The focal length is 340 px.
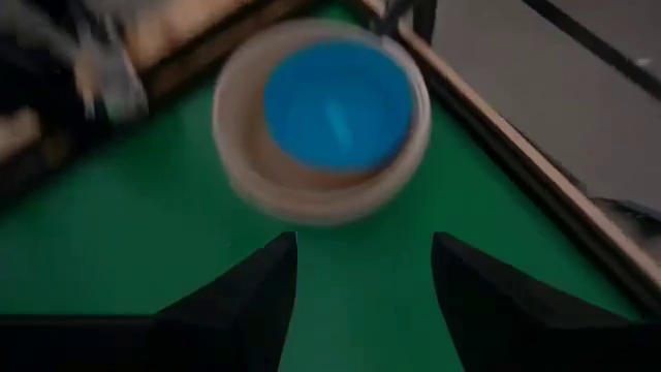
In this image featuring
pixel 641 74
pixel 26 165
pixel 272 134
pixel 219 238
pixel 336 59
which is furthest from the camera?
pixel 641 74

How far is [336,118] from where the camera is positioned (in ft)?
0.96

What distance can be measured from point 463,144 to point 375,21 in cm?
18.2

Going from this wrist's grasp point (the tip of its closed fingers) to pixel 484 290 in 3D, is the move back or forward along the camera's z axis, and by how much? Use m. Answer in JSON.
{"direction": "back", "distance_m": 0.035}

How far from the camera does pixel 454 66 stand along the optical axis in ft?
4.46

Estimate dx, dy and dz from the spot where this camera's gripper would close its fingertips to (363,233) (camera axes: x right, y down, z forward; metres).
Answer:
(0.021, 0.028, 0.236)

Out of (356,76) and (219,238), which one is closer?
(356,76)

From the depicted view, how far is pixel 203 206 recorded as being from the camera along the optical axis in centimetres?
38.7

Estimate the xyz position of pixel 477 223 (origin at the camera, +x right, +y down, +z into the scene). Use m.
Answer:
(0.143, 0.035, 0.328)

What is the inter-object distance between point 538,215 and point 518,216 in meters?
0.02

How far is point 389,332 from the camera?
1.010ft

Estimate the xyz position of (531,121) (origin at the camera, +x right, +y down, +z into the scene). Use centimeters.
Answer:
(73.1, -24.4, 122.1)

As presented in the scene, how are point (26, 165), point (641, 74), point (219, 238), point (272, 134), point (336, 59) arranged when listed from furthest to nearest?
point (641, 74), point (26, 165), point (219, 238), point (336, 59), point (272, 134)

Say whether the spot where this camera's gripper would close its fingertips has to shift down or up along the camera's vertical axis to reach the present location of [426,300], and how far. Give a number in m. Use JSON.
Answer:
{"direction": "down", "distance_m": 0.086}

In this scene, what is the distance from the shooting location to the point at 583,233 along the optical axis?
0.995 ft

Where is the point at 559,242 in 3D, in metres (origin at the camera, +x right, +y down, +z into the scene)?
(0.212, 0.051, 0.309)

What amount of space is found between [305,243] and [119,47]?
0.37 meters

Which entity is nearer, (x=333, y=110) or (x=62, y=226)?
(x=333, y=110)

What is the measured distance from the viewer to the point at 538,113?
122.8cm

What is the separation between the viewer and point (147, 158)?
42.5cm

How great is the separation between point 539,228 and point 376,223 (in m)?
0.15

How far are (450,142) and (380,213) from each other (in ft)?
0.36

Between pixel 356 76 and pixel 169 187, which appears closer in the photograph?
pixel 356 76

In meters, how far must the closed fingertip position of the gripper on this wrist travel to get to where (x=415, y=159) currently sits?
0.17

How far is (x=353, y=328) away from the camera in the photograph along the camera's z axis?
12.38 inches

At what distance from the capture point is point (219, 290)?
6.5 cm

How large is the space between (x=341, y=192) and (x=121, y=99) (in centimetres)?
32.8
